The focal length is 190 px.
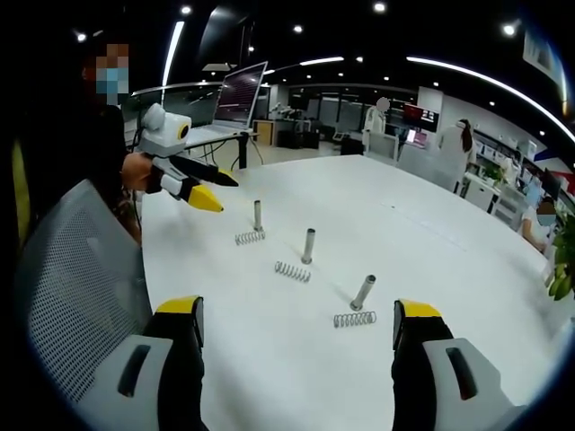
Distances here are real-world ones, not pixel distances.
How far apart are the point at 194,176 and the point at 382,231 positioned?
15.35 inches

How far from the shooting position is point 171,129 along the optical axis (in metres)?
0.213

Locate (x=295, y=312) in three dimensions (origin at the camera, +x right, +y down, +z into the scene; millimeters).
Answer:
(-1, 116, 213)

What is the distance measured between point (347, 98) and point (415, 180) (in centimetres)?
543.0

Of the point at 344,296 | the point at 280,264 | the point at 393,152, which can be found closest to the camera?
the point at 344,296

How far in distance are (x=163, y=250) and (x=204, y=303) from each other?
0.144 m

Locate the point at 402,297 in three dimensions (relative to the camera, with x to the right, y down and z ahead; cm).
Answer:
(15.9, 11.9, 23.4)

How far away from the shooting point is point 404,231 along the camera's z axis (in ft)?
1.297

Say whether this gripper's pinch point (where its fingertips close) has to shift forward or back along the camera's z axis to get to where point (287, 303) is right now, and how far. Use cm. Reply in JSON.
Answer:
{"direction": "forward", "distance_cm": 9.8}

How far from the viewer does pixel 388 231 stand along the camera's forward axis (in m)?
0.391

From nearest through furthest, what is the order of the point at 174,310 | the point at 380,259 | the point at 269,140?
the point at 174,310 < the point at 380,259 < the point at 269,140

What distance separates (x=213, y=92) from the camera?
14.606 feet

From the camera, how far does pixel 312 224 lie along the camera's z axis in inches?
15.46

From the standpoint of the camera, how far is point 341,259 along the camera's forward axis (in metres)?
0.305

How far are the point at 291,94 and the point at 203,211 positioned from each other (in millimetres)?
6271

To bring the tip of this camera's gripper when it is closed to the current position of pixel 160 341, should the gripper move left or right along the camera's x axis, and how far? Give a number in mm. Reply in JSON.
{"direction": "left", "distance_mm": 64}

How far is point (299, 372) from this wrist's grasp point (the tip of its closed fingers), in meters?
0.097

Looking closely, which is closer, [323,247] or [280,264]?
[280,264]

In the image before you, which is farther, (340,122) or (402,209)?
(340,122)

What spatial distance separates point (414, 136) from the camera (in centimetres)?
261.2

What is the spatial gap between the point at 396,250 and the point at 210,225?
1.222 ft

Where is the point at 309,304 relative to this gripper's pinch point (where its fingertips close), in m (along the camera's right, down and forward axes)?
(0.014, 0.049, 0.099)

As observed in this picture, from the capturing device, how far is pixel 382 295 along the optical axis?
0.239 meters

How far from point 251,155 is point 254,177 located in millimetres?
3647

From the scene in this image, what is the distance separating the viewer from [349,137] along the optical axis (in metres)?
4.314

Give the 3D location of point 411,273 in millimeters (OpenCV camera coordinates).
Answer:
(204, 97, 278)

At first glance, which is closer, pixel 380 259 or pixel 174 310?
pixel 174 310
